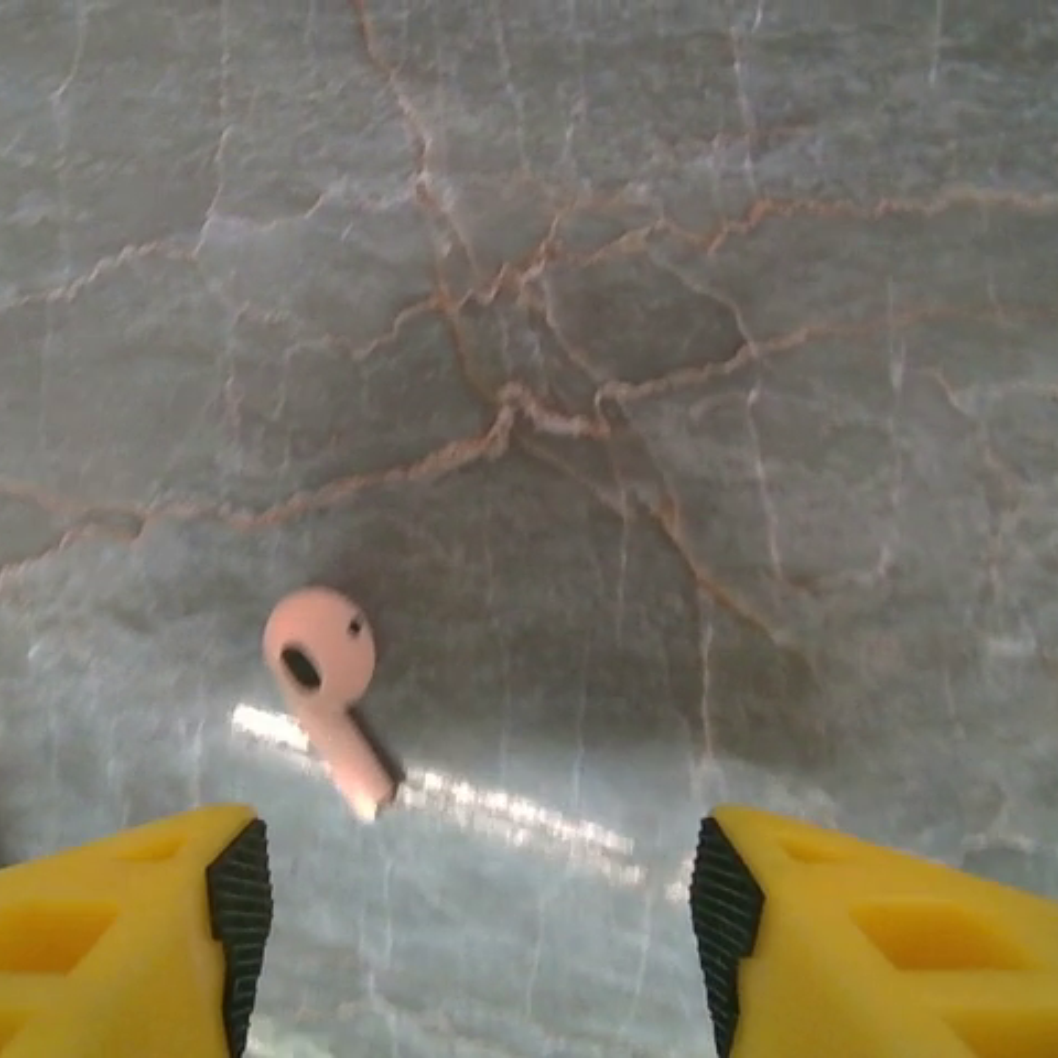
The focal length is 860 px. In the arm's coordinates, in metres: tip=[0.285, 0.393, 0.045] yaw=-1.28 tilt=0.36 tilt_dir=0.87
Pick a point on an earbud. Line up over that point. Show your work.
Earbud: pixel (320, 651)
Going straight down, the gripper lands at: (517, 753)
Gap right in the picture ~ -0.022 m
Gap up in the picture ~ 0.018 m
Picture right, in the arm's axes = (cos(yaw), sin(yaw)) = (cos(-1.28), sin(-1.28)) = (0.287, -0.958)
Picture up, in the arm's axes = (-sin(yaw), cos(yaw)) = (0.958, 0.287)
Move = gap right * picture right + gap up * picture up = -0.022 * (0.287, -0.958) + 0.018 * (0.958, 0.287) = (0.011, 0.026) m
Target = tip + move = (0.285, 0.393) + (0.011, 0.026) = (0.296, 0.419) m
Length of the move = sqrt(0.011**2 + 0.026**2) = 0.028 m
Lined up already (within 0.02 m)? 0.028 >= 0.02, so no
